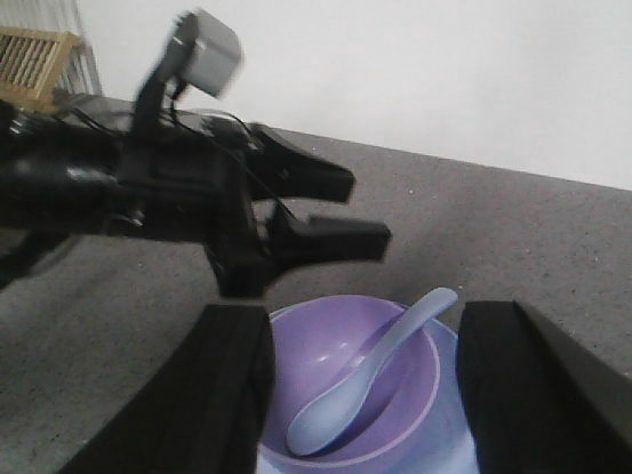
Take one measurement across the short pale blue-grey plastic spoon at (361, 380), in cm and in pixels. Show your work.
Actual size ≈ 14.9 cm
Edges: (292, 450), (452, 290)
Size in the image = √((452 - 292)² + (450 - 290)²) = 226 px
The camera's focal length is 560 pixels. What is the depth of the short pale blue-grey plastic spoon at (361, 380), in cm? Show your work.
Depth = focal length · actual size / size in the image = 560 · 14.9 / 226 = 36.9 cm
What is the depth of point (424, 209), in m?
0.621
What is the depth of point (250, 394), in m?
0.095
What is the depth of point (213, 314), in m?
0.108
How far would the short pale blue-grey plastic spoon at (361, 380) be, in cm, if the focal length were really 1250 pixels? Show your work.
Depth = focal length · actual size / size in the image = 1250 · 14.9 / 226 = 82.4 cm
